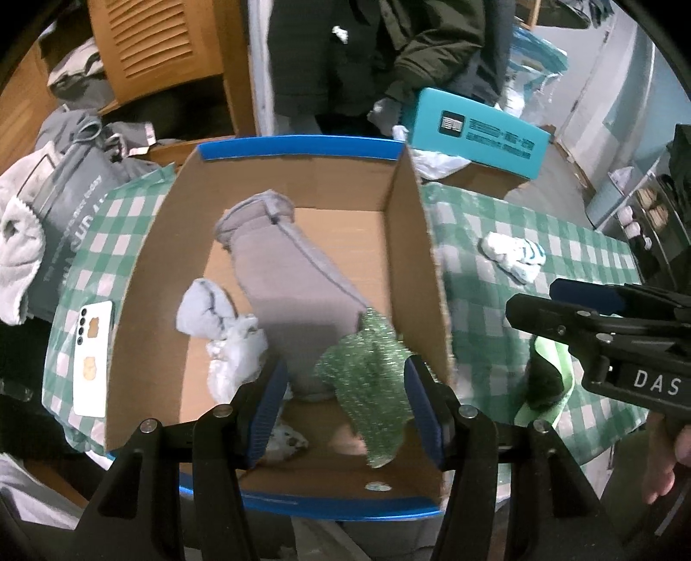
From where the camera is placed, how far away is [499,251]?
0.281m

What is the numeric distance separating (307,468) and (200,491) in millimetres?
198

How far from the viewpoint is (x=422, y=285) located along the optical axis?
191 mm

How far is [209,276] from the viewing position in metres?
0.281

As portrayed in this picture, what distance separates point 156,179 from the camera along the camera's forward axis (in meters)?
0.401

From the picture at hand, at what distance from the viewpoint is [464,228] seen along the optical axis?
1.025 ft

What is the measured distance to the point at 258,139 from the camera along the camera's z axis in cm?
22.6

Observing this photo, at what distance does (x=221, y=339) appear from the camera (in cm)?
23.1

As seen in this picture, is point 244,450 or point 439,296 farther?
point 439,296

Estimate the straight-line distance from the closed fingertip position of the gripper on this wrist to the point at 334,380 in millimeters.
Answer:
85

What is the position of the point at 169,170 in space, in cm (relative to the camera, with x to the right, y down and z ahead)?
(-36.8, -25.4, 42.8)

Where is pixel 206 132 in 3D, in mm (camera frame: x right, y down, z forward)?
(-488, -564, 725)

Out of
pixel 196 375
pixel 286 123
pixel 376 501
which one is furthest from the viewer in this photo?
pixel 286 123

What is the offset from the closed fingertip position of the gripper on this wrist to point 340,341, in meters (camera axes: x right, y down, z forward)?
(-0.002, 0.007, 0.084)

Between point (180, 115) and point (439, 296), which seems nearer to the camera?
point (439, 296)

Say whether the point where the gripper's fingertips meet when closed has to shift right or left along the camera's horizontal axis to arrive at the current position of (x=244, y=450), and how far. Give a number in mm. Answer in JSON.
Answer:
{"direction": "left", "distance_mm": 29}

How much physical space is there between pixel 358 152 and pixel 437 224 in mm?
134

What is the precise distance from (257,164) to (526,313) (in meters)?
0.282

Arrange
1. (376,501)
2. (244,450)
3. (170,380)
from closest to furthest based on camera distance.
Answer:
(244,450)
(376,501)
(170,380)

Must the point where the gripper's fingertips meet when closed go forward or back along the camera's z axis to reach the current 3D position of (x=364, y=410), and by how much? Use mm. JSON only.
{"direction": "forward", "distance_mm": 53}

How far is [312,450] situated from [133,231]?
395mm

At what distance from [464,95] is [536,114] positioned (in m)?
0.207

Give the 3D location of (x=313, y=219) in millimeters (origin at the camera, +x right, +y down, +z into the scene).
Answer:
(-38, -89, 319)

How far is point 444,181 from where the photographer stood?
1.823ft

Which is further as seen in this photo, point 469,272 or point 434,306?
point 469,272

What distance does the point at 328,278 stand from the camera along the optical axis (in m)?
0.252
